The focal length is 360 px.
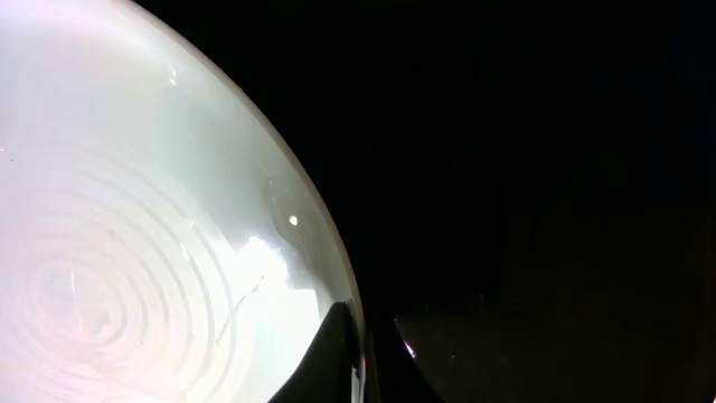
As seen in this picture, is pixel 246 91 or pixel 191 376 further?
pixel 191 376

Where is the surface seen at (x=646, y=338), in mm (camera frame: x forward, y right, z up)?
(99, 80, -38)

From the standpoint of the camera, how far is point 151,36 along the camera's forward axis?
0.093 meters

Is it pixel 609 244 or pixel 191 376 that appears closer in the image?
pixel 609 244

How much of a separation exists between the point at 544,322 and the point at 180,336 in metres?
0.112

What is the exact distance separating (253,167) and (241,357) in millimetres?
64

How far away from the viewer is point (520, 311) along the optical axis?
0.101 meters

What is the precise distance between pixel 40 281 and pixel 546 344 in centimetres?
15.9

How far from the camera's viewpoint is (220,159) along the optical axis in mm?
100

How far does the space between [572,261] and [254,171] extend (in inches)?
3.48

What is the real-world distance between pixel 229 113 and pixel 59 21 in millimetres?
49

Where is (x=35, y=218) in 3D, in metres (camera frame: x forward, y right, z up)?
(0.111, -0.099, -0.006)

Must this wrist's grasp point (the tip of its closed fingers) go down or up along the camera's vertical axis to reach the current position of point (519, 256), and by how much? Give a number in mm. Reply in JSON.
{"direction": "up", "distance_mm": 20}

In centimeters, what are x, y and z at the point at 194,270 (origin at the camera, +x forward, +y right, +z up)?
(11.1, -4.9, -2.2)

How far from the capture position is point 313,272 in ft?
0.348

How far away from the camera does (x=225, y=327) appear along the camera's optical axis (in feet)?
0.379

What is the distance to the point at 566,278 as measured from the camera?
0.096 m

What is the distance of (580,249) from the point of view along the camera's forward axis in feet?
0.308

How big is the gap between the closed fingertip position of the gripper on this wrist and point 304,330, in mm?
24

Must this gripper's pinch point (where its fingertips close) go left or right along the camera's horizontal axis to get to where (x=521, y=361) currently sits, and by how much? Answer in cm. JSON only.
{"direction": "right", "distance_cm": 4.9}

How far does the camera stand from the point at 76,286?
11.7 cm

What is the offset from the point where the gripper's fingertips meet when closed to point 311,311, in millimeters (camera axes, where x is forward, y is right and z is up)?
(15, -13, 1)

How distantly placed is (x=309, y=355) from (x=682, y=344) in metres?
0.104

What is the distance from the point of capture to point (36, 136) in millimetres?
103
